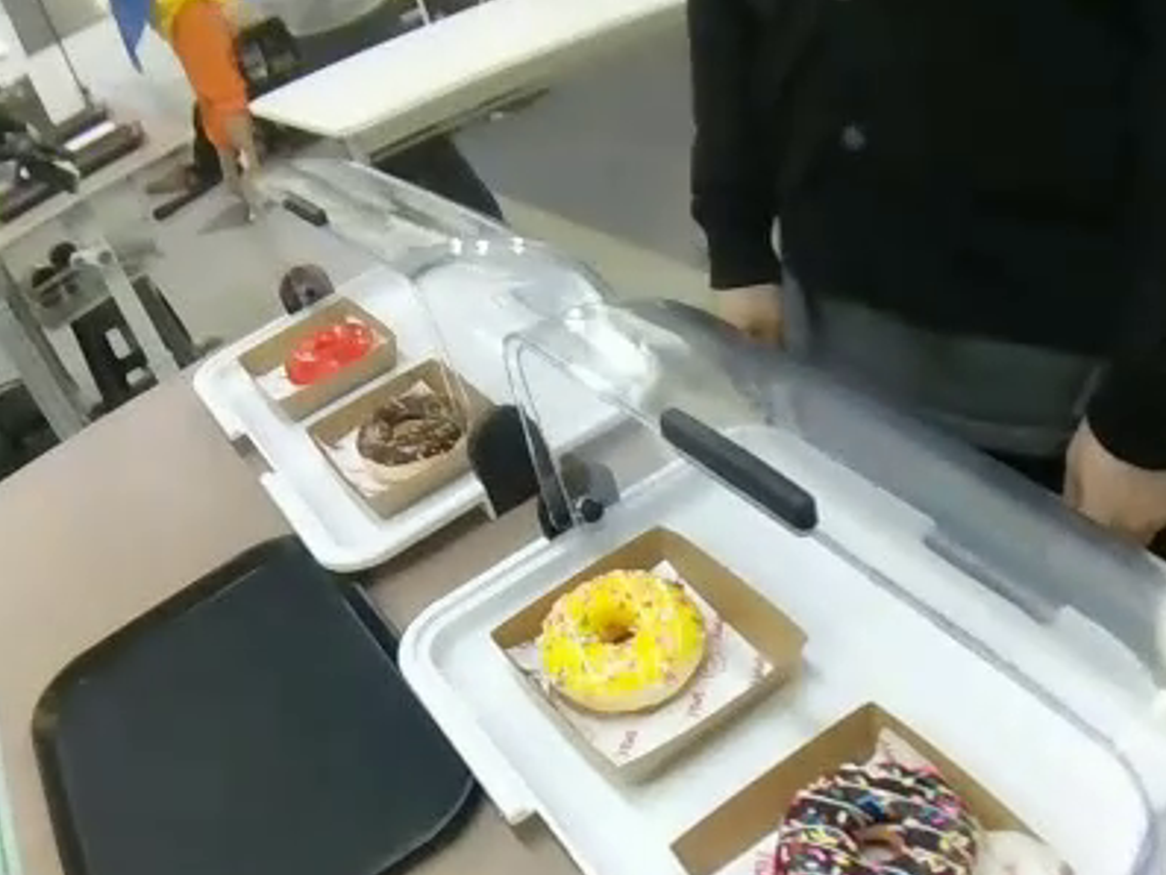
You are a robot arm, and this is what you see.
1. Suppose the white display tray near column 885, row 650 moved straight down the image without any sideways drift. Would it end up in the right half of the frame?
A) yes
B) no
A)
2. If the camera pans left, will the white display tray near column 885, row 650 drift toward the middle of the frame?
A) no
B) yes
A)
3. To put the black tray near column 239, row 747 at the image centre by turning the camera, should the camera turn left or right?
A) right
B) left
B)
